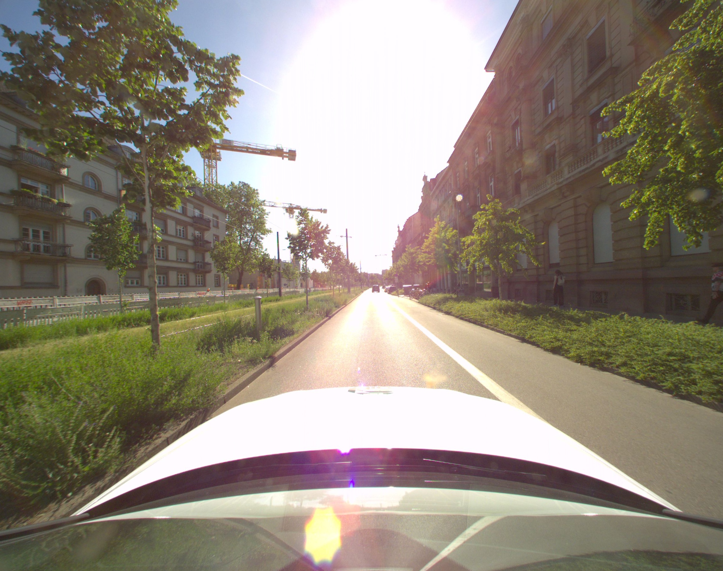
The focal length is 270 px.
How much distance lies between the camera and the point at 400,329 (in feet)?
31.9

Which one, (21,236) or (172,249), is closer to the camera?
(21,236)

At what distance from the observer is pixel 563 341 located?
20.1 ft

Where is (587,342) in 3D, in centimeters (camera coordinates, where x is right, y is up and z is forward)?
(461, -121, 566)

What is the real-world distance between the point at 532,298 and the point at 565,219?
5405 millimetres

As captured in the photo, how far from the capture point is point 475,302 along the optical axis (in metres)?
14.2

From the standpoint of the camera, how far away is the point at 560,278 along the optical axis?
13871 mm

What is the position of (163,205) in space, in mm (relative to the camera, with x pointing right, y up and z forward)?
(-3180, 1215, 4226)

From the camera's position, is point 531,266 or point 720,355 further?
point 531,266

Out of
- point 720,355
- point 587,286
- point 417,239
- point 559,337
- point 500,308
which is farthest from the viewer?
point 417,239

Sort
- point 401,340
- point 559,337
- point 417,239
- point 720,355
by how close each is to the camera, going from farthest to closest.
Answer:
point 417,239
point 401,340
point 559,337
point 720,355

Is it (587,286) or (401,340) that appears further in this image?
(587,286)

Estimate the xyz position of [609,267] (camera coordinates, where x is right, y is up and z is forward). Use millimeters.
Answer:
(11001, 726, 12247)

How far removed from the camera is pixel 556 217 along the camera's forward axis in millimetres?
15422

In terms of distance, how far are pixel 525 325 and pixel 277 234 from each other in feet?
120

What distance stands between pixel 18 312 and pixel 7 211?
14.9m

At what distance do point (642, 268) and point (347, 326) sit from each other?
11.7 m

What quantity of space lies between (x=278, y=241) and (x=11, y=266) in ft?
79.4

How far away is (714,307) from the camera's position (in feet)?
24.8

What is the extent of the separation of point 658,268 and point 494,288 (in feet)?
46.2

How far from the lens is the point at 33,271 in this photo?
2013 cm

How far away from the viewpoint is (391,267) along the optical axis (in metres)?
74.1

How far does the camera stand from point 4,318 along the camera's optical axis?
33.5 ft
